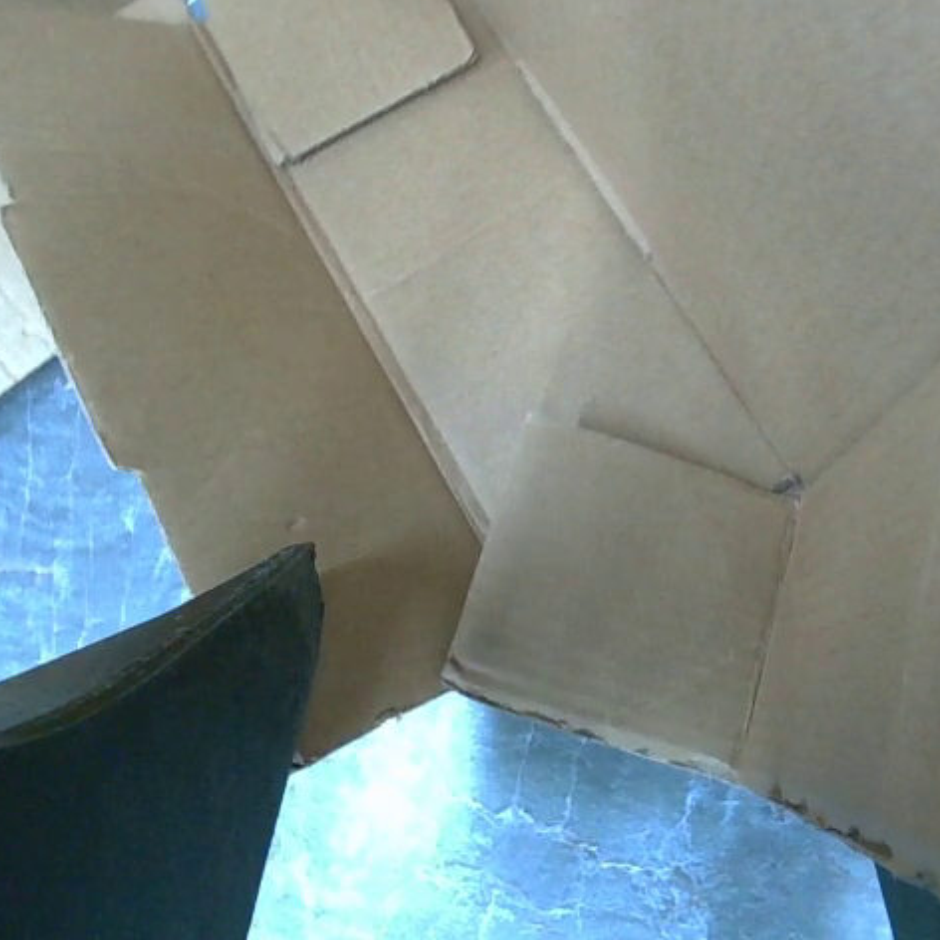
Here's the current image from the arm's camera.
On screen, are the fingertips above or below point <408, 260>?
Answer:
below
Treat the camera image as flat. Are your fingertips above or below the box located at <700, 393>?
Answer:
below
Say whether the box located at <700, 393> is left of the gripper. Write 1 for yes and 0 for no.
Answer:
0
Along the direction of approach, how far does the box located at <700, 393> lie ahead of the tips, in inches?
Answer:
1.4 inches
